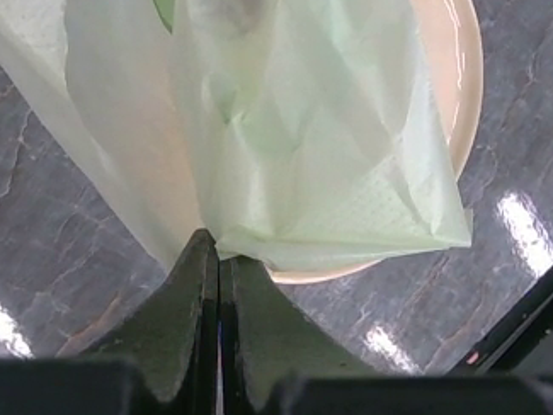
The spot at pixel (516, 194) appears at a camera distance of 432 mm.
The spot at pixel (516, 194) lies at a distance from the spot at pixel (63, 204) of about 279 mm.
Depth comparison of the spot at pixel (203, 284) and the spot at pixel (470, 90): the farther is the spot at pixel (470, 90).
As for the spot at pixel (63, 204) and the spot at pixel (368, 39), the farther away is the spot at pixel (63, 204).
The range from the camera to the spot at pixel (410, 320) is 414 mm.
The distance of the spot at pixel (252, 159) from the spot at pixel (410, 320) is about 306 mm.
